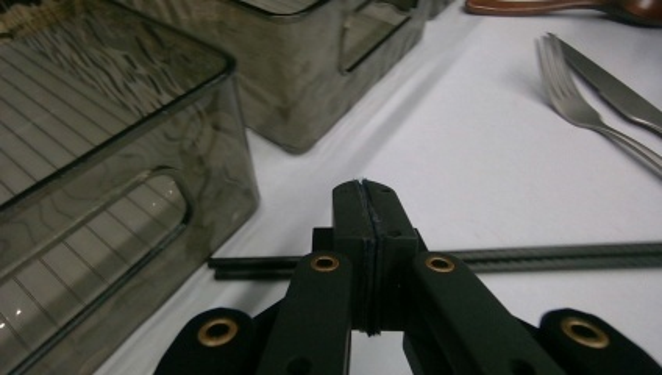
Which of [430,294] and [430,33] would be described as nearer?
[430,294]

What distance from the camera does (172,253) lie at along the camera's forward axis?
0.126m

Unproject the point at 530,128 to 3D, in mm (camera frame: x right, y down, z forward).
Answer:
(118, -35, 200)

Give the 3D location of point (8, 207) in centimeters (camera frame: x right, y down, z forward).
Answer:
(-7.0, 0.4, 7.3)

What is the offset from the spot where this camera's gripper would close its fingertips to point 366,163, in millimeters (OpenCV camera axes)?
(9, -21, 71)

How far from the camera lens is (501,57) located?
0.241 m

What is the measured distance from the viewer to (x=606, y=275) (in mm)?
149

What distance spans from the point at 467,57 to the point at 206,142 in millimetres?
205

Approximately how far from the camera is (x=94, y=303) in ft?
0.350

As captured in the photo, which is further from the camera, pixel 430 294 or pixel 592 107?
pixel 592 107

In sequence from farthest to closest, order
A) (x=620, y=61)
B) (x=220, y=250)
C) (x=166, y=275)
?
(x=620, y=61) > (x=220, y=250) > (x=166, y=275)

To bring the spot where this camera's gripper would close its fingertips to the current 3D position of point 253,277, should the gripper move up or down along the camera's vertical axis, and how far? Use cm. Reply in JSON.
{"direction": "down", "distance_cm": 3.1}

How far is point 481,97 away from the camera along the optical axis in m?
0.216

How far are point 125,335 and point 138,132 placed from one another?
0.273 ft

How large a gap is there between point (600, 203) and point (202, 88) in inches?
7.58

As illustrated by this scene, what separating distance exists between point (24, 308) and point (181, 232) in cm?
7.5

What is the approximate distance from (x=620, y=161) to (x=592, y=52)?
0.108 meters

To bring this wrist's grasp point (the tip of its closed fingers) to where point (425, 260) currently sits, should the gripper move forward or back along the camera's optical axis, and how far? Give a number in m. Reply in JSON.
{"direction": "back", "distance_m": 0.041}

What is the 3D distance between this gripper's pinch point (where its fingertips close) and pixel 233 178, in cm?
5.4

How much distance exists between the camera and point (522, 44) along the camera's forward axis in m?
0.251

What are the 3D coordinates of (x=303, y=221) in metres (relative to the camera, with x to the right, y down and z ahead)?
(-0.013, 0.016, 0.164)

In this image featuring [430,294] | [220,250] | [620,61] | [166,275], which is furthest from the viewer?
[620,61]

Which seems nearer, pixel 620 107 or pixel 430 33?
pixel 620 107

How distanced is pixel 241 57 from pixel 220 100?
0.053m

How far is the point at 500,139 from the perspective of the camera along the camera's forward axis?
195mm

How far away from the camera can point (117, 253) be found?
0.485 feet

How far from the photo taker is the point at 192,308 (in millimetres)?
140
